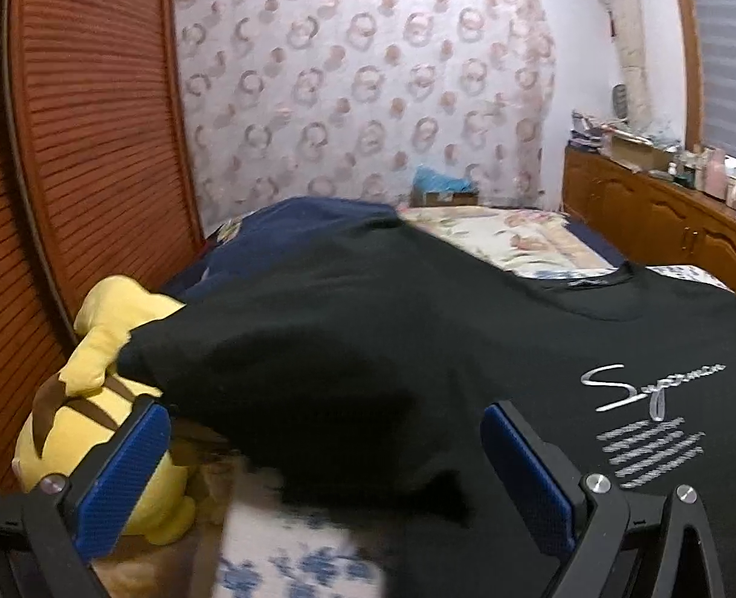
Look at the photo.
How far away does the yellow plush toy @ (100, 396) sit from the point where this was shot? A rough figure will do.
33 cm
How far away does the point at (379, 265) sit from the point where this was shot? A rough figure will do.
23 cm
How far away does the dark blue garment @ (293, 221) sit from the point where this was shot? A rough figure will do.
31 cm
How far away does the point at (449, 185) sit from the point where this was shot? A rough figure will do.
199 cm
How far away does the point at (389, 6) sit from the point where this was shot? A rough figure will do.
157 cm
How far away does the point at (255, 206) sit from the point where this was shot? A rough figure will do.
207 cm
